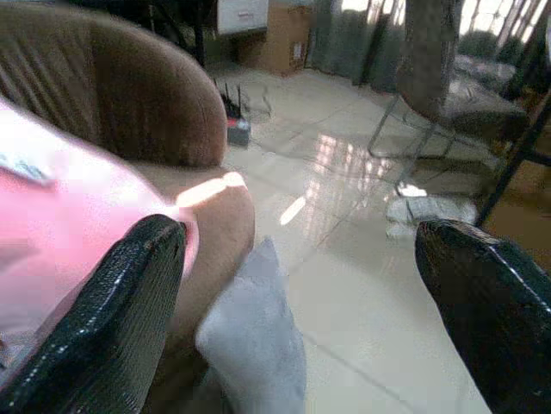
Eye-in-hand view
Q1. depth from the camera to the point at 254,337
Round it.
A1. Approx. 59 cm.

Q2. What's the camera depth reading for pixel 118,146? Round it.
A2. Approx. 89 cm.

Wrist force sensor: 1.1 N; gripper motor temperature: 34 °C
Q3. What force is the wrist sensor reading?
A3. The wrist force sensor reads 1.1 N.

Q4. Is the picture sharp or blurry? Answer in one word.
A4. Blurry

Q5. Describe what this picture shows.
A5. A gripper's two dark jaws are in front of a brown upholstered seat with pink and grey items on it, in a room with a shiny tiled floor, a chair and curtains.

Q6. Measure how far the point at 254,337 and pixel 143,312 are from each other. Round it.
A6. Approx. 56 cm.

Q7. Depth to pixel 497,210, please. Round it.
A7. Approx. 115 cm.

